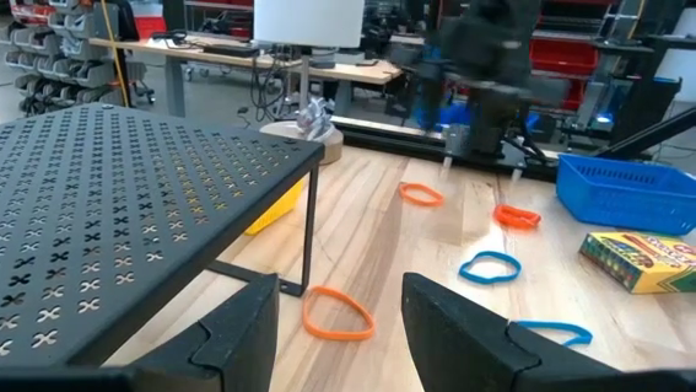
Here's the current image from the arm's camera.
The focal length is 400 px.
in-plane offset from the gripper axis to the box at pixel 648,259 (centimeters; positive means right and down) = +32.4, +10.8
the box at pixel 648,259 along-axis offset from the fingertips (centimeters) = 25.5
